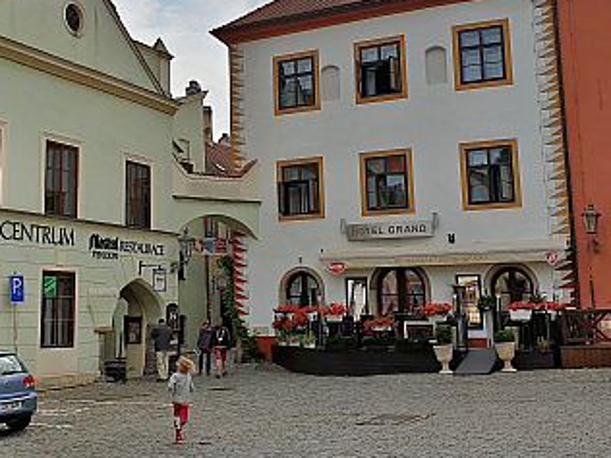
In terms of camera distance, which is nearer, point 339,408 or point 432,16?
point 339,408

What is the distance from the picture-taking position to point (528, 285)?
29926mm

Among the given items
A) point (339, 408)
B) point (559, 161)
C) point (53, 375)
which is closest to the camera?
point (339, 408)

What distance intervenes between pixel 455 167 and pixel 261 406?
13.5 m

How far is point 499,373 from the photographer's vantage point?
24038 mm

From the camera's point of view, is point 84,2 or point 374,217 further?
point 374,217

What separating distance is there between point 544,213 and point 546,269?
158 cm

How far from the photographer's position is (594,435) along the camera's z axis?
13974mm

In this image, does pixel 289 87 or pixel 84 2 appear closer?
pixel 84 2

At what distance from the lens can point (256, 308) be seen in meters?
33.1

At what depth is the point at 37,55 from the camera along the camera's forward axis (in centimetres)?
2429

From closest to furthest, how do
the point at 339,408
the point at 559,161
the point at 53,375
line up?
the point at 339,408
the point at 53,375
the point at 559,161

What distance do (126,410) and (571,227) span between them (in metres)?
14.9

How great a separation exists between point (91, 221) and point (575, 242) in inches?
524

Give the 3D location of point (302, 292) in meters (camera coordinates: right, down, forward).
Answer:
(-0.11, 2.01, 32.78)

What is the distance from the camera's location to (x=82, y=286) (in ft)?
83.9

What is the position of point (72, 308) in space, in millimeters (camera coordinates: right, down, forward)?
(-5818, 1992, 25315)

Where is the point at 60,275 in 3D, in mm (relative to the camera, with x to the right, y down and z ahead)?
(-6052, 1163, 25013)

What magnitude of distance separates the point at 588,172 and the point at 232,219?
1066cm

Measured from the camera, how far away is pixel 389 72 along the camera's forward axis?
3202cm

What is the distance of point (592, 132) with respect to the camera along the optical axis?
29329 mm

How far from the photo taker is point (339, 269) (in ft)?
104

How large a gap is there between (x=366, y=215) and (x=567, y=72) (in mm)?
7207
